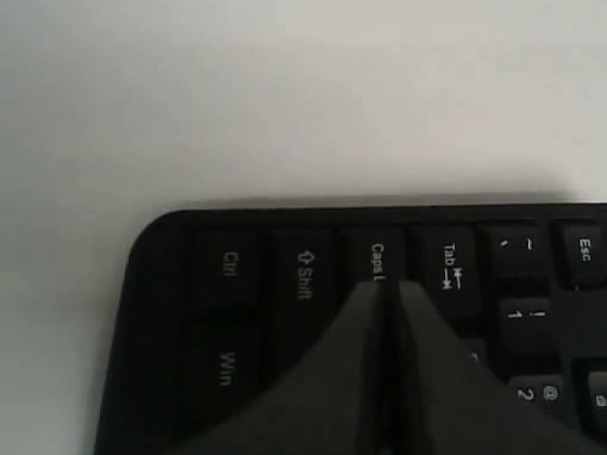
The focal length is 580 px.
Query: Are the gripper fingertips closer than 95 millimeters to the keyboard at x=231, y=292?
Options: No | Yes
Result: Yes
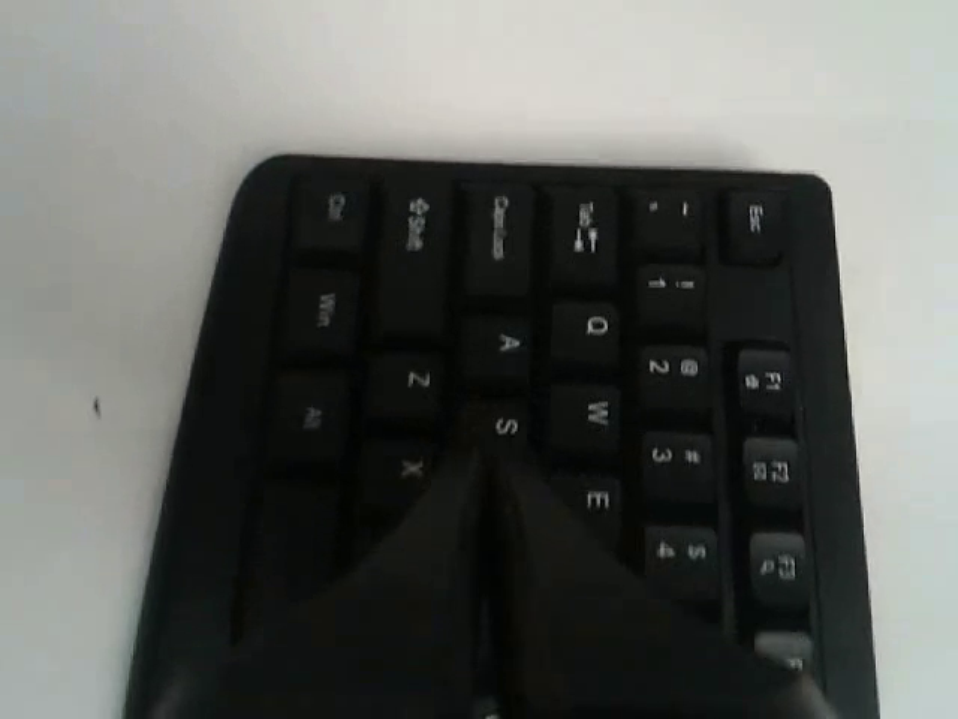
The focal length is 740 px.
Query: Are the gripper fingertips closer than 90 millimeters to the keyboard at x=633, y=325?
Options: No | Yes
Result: Yes
